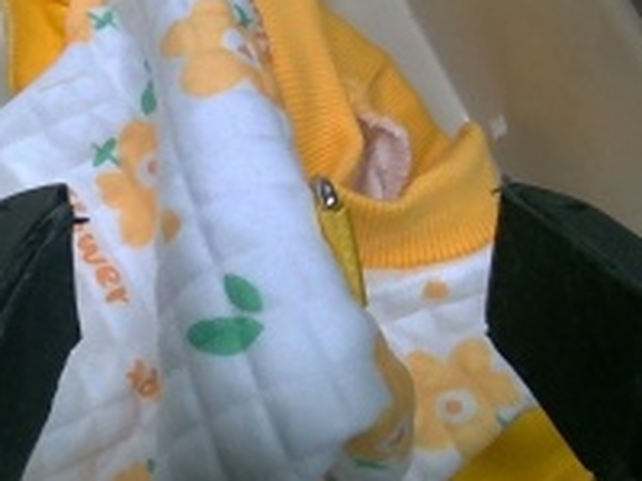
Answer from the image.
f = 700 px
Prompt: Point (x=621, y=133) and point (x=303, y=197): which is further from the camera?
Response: point (x=621, y=133)

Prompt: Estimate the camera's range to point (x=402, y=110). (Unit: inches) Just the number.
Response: 7.6

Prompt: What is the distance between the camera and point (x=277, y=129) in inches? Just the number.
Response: 4.9

